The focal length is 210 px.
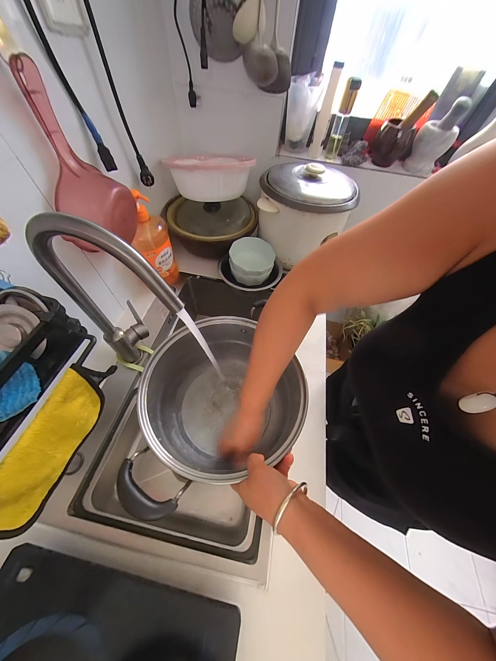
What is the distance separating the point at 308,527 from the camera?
23.9 cm

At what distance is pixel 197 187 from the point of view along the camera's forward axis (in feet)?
2.01

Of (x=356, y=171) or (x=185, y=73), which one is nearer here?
(x=185, y=73)

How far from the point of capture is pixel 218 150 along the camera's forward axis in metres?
0.81

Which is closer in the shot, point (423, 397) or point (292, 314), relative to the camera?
point (423, 397)

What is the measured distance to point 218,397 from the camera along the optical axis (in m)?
0.52

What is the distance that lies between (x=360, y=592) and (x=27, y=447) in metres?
0.39

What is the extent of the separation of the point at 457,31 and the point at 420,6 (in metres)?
0.15

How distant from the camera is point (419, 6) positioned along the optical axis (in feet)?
1.92

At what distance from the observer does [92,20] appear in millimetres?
354

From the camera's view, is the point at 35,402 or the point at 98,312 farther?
the point at 98,312

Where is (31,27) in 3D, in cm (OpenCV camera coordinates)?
(-31.3, -43.7, 30.2)

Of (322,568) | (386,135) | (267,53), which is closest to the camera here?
(322,568)

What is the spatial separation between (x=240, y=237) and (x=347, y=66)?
1.898 feet

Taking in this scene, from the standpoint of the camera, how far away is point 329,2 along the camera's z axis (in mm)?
723

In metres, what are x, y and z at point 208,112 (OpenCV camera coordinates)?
(-0.126, -0.705, 0.676)

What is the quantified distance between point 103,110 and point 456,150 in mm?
1030

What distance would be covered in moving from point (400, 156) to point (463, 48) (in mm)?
313

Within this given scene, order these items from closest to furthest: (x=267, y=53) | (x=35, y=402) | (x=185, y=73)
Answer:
(x=35, y=402) → (x=267, y=53) → (x=185, y=73)

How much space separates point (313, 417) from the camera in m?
0.50

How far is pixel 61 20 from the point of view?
1.079 feet

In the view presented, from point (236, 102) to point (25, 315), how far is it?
827 millimetres

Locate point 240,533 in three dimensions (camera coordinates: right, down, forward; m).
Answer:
(-0.015, 0.419, 0.432)
